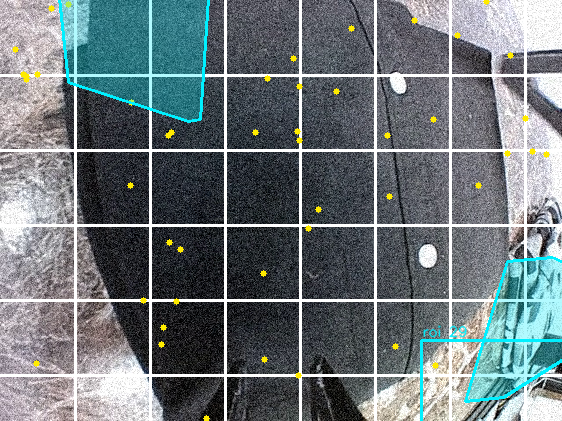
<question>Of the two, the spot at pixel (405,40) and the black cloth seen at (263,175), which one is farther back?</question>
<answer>the spot at pixel (405,40)</answer>
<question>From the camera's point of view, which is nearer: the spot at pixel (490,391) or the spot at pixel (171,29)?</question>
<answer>the spot at pixel (171,29)</answer>
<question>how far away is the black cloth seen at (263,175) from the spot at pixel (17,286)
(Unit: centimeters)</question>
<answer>11.1 cm</answer>
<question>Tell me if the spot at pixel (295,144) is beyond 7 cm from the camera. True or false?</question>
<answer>true</answer>
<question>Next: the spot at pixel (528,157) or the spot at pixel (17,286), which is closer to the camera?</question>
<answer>the spot at pixel (17,286)</answer>
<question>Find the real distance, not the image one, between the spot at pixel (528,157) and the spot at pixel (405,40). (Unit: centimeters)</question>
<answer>32.7 cm</answer>
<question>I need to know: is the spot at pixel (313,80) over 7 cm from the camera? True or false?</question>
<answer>true</answer>
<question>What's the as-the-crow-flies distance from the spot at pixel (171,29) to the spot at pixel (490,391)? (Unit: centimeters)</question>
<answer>52.4 cm</answer>
